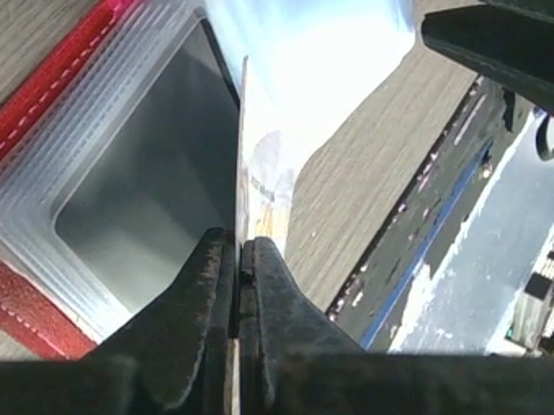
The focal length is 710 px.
Input: I'd like the distance from the camera to pixel <170, 67>.
A: 20 cm
B: 44 cm
C: 30 cm
D: 14 cm
Output: D
Input: how far away is pixel <298, 245> from the camera in this shot
A: 26 cm
B: 53 cm
Output: A
Input: I want to know how far pixel <110, 224> is from the camera.
A: 26 cm
B: 7 cm
C: 51 cm
D: 14 cm
Output: D
Input: Checking: how far is pixel <214, 92> from my camera right now?
A: 15 cm
B: 27 cm
Output: A
